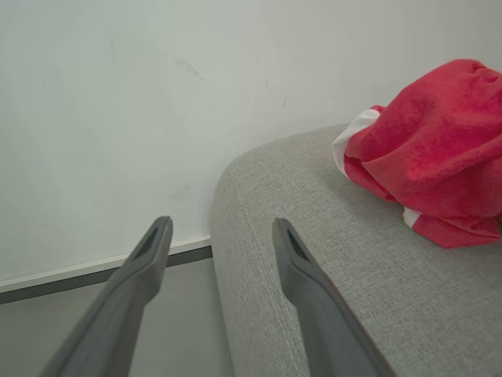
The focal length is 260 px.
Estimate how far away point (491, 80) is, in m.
0.13
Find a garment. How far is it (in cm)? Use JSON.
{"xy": [453, 152], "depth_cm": 13.4}
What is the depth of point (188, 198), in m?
0.54
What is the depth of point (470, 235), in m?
0.15
